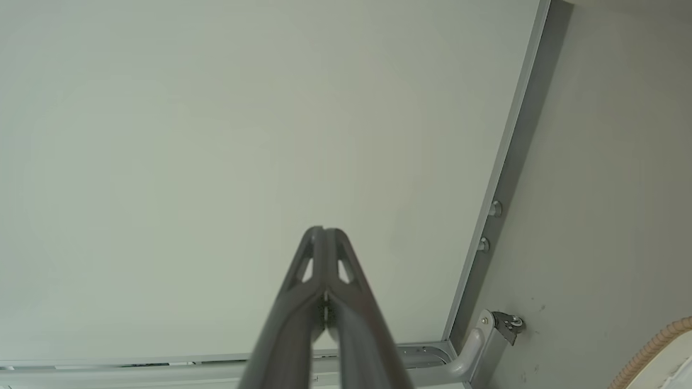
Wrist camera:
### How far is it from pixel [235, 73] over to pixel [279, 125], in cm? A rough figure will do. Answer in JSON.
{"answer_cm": 11}

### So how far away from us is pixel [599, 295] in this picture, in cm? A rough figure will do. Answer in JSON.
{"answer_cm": 58}

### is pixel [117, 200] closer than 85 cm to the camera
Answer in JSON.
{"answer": true}

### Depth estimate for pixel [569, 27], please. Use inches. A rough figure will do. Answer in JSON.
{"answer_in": 25}

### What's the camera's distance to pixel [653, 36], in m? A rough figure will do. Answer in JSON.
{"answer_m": 0.50}

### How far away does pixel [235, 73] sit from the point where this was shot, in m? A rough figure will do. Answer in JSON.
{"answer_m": 0.57}

